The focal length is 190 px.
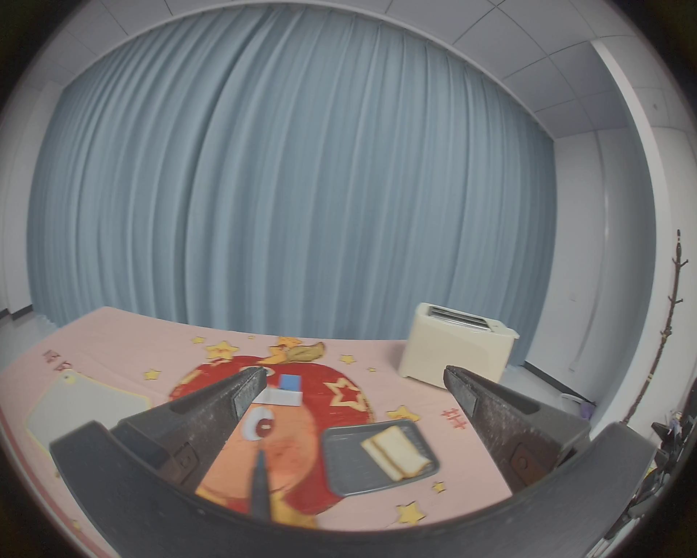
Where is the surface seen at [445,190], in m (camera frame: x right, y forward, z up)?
(0.615, 1.054, 0.560)

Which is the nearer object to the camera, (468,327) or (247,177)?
(468,327)

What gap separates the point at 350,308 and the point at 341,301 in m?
0.07

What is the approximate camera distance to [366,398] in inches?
12.93

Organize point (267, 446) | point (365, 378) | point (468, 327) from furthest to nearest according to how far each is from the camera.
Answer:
1. point (365, 378)
2. point (468, 327)
3. point (267, 446)

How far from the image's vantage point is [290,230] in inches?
35.91

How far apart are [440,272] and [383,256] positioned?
1.400ft

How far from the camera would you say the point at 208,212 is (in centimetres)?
80.4

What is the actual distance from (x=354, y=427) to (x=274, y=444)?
0.394 feet

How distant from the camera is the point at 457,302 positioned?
125.3 centimetres

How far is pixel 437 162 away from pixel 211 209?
1326mm

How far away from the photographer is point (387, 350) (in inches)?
20.79

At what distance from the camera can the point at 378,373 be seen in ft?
1.35

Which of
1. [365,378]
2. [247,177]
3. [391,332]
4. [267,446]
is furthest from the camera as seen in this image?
[391,332]

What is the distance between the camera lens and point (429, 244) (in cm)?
110.9

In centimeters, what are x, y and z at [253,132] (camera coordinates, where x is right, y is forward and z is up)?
(-48.6, 75.9, 75.2)

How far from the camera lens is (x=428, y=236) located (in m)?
1.10

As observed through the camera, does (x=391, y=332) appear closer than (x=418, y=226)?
No

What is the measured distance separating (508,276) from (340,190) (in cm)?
153.1

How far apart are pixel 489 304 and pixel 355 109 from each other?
66.90 inches

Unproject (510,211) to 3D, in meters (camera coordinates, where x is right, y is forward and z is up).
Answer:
(1.325, 1.196, 0.555)

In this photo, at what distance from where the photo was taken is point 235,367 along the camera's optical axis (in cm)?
34.2

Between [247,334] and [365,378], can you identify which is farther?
[247,334]
